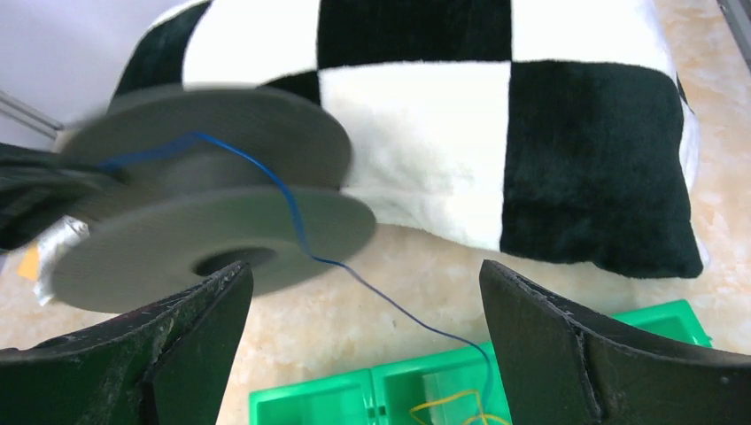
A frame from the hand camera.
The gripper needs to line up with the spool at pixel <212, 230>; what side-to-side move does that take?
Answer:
left by 8.2 centimetres
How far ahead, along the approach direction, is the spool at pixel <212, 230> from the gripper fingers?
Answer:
4.3 centimetres
